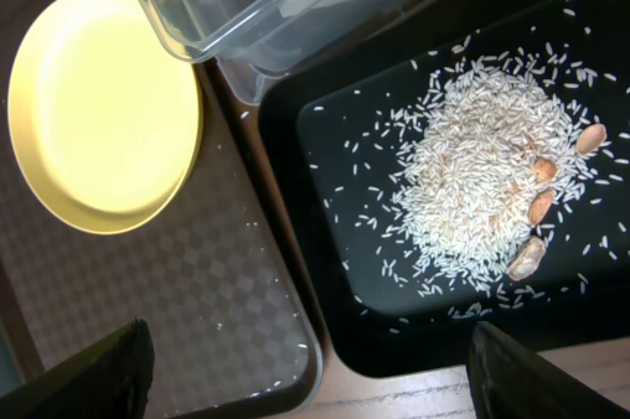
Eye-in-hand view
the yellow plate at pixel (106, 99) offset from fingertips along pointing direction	25.5 centimetres
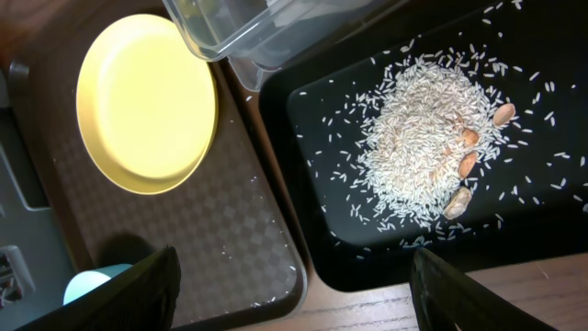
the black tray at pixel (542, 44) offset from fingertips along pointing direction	15.6 centimetres
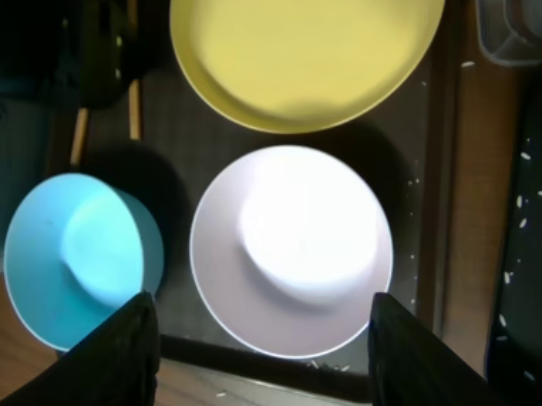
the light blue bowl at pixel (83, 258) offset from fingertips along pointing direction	22.7 centimetres
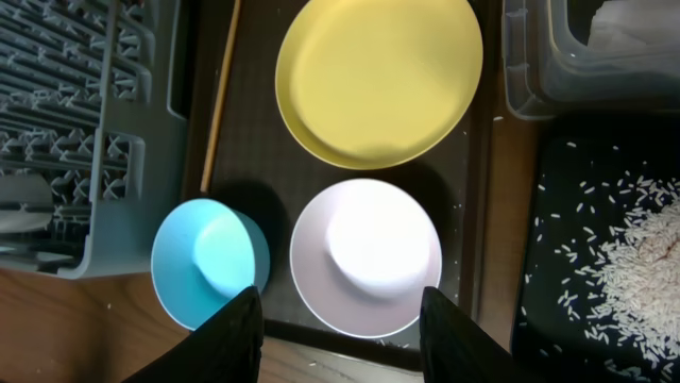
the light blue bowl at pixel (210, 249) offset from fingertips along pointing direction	23.3 centimetres
